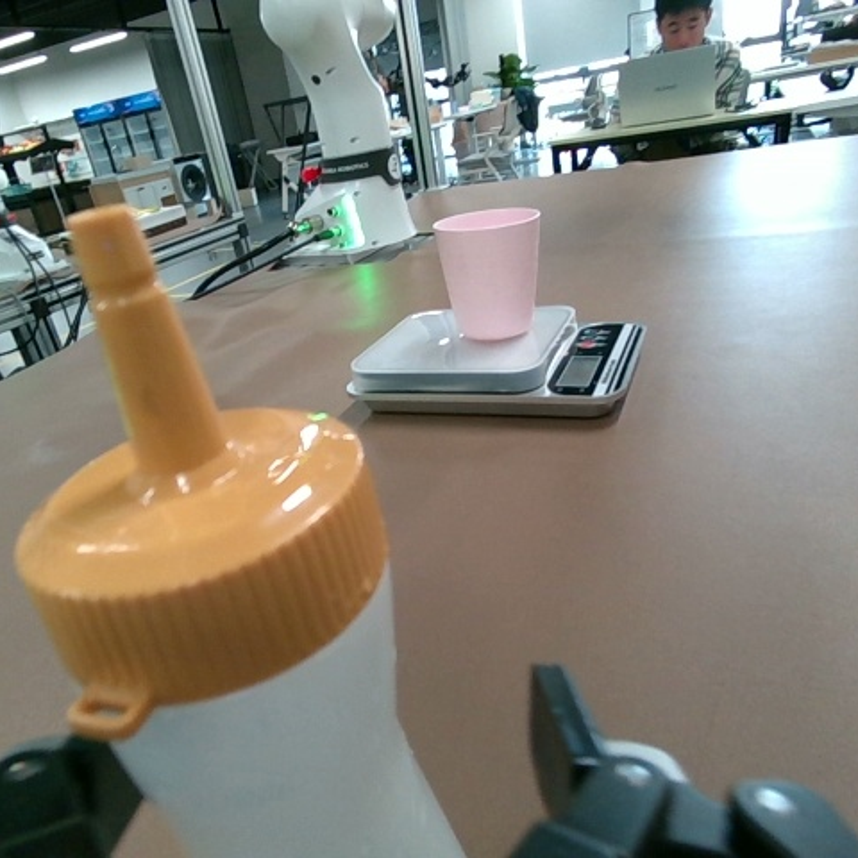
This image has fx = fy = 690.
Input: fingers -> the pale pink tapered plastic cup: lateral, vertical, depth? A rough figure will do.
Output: right by 7 centimetres, up by 15 centimetres, forward by 32 centimetres
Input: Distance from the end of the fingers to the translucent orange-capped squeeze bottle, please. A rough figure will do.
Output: 9 centimetres
